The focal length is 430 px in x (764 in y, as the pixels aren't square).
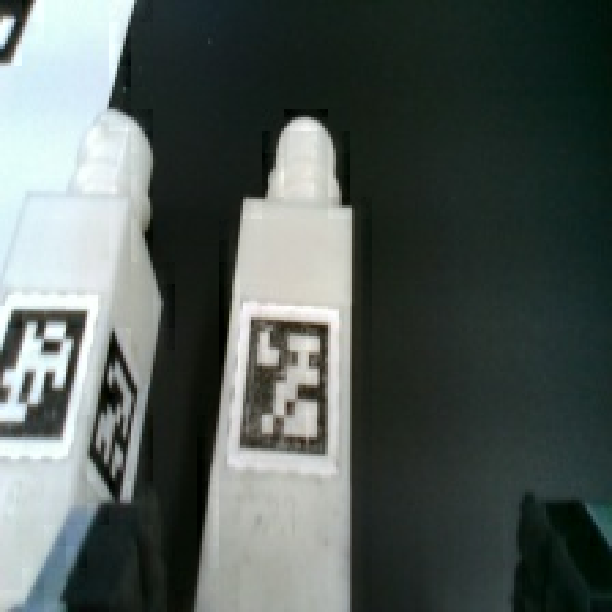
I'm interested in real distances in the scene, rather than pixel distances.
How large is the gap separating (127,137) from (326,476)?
0.296 ft

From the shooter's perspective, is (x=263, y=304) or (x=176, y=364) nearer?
(x=263, y=304)

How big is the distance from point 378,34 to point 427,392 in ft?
0.315

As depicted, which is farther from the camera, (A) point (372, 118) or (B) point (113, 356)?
(A) point (372, 118)

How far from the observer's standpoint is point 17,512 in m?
0.089

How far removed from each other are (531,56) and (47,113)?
0.638ft

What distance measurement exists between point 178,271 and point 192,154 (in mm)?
31

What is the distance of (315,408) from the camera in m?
0.096

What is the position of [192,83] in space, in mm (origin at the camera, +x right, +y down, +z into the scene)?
(-48, -50, 175)

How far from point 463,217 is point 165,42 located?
5.01 inches

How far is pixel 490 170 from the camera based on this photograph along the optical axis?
16.1 centimetres

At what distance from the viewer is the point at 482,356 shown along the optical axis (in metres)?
0.136

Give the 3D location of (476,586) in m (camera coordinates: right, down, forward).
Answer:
(0.044, 0.042, 0.114)

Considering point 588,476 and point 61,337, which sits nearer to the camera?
point 61,337

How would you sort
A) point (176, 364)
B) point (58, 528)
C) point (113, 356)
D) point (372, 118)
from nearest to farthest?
point (58, 528) → point (113, 356) → point (176, 364) → point (372, 118)

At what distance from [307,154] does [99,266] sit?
6.0cm

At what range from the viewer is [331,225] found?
0.113m

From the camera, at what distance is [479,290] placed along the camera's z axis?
0.144m

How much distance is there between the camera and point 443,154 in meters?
0.163

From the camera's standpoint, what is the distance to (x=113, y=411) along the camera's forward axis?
0.110 meters

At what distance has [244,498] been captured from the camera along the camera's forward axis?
90 mm

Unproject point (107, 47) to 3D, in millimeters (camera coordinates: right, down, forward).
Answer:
(-84, -59, 180)

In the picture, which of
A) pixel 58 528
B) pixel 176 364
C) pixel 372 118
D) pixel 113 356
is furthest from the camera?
pixel 372 118
